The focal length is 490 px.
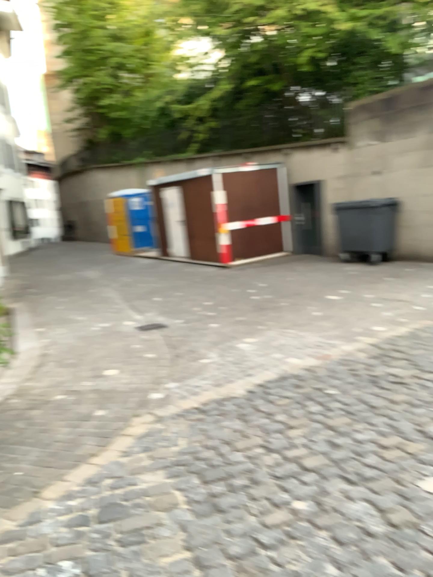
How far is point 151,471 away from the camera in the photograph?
2.95m

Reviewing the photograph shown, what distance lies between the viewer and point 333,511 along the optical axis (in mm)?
2391

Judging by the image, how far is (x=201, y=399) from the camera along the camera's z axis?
406cm

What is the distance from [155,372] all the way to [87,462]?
171 cm

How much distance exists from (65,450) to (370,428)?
2042 mm

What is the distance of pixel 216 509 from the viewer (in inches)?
99.1

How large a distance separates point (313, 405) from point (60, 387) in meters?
2.32

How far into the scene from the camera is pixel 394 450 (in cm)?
290

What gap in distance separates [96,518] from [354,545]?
1.28 meters

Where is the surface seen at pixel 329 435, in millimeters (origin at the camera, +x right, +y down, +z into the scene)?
(734, 972, 3195)

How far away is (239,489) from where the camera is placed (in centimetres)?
268

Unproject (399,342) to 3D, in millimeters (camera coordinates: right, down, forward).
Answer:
(1855, 570, 4973)

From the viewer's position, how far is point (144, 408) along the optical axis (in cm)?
394

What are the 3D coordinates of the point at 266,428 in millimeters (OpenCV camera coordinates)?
(341, 990, 3408)

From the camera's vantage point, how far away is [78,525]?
2.46 m

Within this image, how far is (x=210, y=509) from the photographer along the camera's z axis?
99.3 inches
